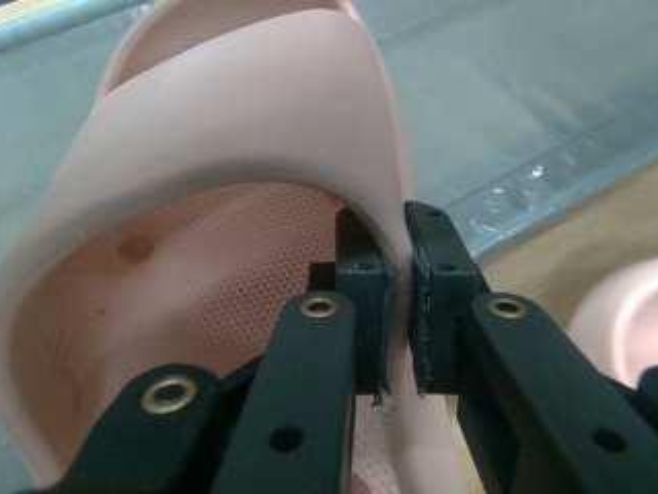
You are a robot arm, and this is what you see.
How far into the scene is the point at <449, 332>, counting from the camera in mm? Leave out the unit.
80
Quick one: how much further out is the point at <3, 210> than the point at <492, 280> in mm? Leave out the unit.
38
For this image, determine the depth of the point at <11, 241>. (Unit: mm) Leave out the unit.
207
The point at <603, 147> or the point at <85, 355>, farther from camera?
point at <603, 147>
